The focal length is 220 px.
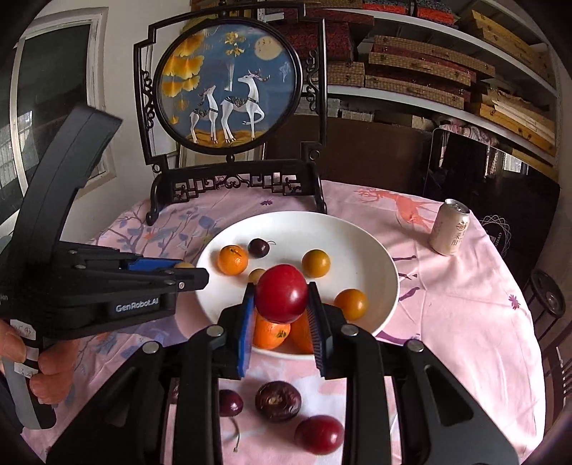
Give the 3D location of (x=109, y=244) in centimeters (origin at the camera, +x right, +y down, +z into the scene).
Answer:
(-36.5, 2.4, 35.7)

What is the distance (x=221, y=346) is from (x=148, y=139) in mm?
494

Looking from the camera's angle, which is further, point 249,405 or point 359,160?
point 359,160

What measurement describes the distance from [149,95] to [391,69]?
103.1cm

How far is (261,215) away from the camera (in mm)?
359

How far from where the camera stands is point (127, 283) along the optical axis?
84 millimetres

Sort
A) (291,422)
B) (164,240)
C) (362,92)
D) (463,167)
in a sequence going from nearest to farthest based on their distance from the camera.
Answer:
(291,422) → (164,240) → (463,167) → (362,92)

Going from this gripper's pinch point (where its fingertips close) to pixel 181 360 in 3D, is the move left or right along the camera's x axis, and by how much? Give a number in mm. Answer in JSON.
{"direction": "left", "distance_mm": 38}

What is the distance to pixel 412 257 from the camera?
317 mm

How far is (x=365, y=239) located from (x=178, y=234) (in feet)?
1.066

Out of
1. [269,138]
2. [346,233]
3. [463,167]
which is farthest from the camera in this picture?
[463,167]

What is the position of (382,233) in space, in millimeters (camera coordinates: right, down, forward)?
(184, 0, 378)

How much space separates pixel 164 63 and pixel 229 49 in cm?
13.6

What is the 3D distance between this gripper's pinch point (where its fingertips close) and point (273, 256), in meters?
0.192

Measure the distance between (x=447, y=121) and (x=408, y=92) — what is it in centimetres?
27.1

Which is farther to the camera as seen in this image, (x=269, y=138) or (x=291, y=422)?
(x=269, y=138)

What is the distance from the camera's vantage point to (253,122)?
401mm

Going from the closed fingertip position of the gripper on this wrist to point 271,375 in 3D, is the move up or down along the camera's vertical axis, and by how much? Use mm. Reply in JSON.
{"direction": "down", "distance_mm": 100}

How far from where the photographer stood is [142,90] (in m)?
0.323

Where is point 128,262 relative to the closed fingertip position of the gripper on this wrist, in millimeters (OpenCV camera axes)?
(-123, -14, 13)

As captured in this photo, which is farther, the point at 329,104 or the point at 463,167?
the point at 329,104

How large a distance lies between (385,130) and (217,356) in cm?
110.3

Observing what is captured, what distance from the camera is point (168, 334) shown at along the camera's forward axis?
211 millimetres

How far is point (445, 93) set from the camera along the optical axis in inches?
26.42

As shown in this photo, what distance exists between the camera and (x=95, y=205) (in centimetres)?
87.8

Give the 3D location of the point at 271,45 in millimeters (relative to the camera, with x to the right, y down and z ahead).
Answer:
(-23, -365, 313)

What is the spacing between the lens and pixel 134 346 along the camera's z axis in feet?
0.624
